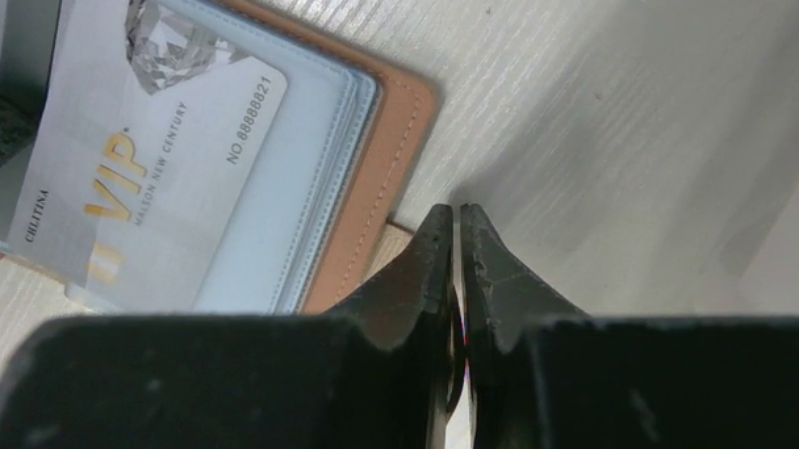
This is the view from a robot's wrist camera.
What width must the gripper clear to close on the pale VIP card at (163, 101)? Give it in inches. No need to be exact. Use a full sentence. Edge to edge, the pale VIP card at (163, 101) spans 2 in.
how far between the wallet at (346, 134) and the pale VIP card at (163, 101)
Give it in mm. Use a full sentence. Going straight from the wallet at (346, 134) to the pale VIP card at (163, 101) covers 47 mm.
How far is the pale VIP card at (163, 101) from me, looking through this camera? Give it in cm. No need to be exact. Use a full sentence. The pale VIP card at (163, 101) sits 14 cm from the camera.
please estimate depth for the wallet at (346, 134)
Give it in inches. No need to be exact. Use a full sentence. Measured from the camera, the wallet at (346, 134) is 6 in away.
